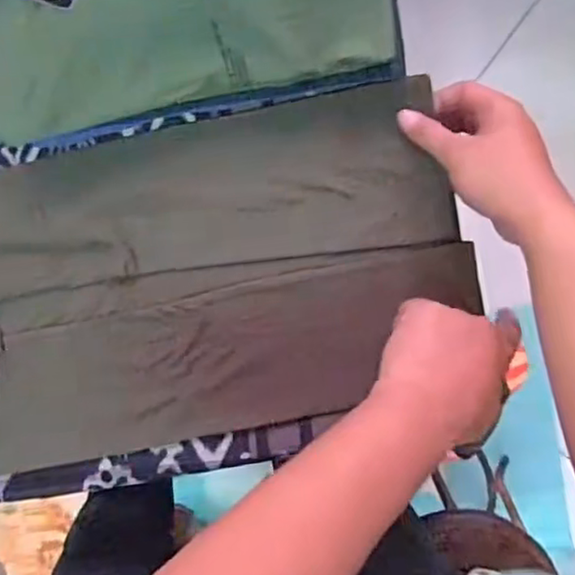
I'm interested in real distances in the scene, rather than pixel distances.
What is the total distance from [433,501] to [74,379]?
591 millimetres

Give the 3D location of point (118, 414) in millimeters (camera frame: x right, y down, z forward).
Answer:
(-159, 117, 613)

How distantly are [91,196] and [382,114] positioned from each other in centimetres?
27.0

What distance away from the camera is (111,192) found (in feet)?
1.893

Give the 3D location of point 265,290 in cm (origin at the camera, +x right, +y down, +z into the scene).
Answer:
(-2.1, 0.1, 58.9)

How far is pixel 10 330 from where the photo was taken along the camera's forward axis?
605 millimetres

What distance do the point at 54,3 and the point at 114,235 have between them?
0.673ft

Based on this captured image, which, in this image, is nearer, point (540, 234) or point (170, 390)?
point (540, 234)

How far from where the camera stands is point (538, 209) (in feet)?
1.505

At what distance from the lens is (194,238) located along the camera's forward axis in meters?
0.584

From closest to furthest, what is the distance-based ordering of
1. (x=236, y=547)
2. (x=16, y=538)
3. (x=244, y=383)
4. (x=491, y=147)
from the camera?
1. (x=236, y=547)
2. (x=491, y=147)
3. (x=244, y=383)
4. (x=16, y=538)

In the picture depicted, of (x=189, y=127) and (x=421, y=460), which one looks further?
(x=189, y=127)

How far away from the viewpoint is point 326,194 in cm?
56.5

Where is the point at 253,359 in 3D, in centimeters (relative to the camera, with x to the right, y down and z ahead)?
(-3.2, 6.3, 59.6)

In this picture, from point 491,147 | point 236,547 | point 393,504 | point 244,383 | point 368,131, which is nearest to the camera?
point 236,547

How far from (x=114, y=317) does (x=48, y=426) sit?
125 millimetres

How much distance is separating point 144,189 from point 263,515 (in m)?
0.318

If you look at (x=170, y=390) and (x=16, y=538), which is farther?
(x=16, y=538)

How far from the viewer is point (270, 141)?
1.840ft

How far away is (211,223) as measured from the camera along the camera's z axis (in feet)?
1.903

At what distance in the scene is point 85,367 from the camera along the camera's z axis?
0.607 m

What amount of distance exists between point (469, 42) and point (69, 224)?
3.876 ft

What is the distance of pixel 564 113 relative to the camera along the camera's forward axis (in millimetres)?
1399
